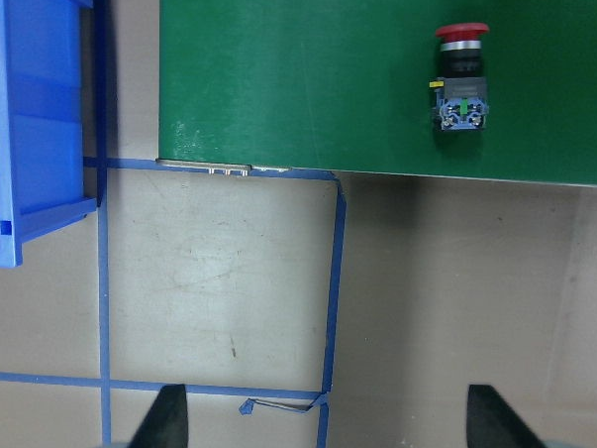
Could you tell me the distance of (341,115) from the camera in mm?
378

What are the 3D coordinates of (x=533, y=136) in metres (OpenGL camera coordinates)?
(0.194, 0.073, -0.382)

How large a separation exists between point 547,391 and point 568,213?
0.195 metres

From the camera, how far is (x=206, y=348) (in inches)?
19.20

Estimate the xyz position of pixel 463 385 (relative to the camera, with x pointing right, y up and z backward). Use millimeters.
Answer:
(179, -174, -496)

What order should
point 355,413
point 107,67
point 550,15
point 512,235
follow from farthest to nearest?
point 355,413
point 512,235
point 107,67
point 550,15

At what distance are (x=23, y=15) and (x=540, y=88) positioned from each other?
40.3 centimetres

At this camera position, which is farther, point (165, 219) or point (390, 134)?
point (165, 219)

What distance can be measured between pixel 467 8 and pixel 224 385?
426 mm

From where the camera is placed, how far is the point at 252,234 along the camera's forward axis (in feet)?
1.529

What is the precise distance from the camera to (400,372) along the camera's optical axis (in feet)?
1.617

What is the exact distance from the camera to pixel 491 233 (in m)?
0.466

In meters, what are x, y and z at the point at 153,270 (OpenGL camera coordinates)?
(-0.149, -0.048, -0.473)

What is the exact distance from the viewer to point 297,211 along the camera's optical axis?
46.2 centimetres

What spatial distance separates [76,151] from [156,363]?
233 mm

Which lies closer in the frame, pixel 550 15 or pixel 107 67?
pixel 550 15

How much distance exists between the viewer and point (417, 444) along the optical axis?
1.666 feet

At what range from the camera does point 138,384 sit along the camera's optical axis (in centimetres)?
49.5

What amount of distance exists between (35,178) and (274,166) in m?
0.190

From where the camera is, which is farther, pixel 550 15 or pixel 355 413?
pixel 355 413

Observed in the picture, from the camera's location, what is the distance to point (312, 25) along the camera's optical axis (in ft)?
1.201

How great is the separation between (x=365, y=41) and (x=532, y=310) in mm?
324

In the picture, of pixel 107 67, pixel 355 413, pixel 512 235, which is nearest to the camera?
pixel 107 67
